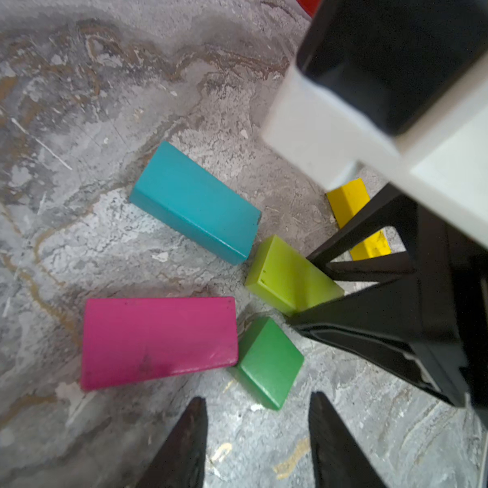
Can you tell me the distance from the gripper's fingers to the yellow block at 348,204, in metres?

about 0.142 meters

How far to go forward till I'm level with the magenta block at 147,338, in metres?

about 0.015 meters

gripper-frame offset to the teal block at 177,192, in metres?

left by 0.036 meters; up by 0.054 meters; forward by 0.058 meters

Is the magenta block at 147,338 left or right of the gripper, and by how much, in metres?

left by 0.041 meters

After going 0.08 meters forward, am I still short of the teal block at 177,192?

no

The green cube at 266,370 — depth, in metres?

about 0.129 meters

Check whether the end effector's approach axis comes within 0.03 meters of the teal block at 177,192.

no

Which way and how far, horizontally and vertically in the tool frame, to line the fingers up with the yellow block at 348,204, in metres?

right by 0.064 meters; up by 0.027 meters

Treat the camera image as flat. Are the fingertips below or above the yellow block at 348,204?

below

